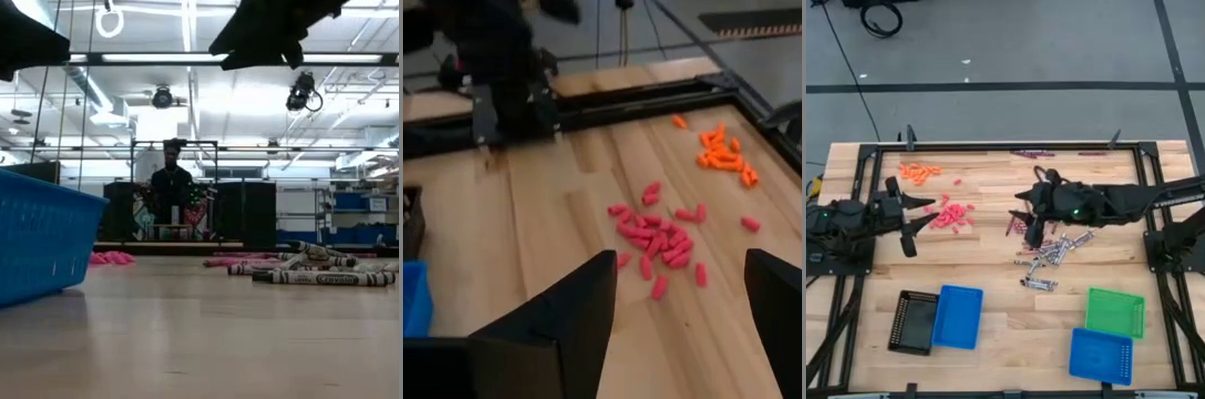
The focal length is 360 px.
[request] Would the gripper still be short of the red-pink crayons @ (656, 235) after advancing 600 millimeters in the direction it points? Return a boolean.
[reply] False
[request] What lateral offset do the fingertips have to make up to be aligned with the red-pink crayons @ (656, 235)?
[reply] Left: 3 millimeters
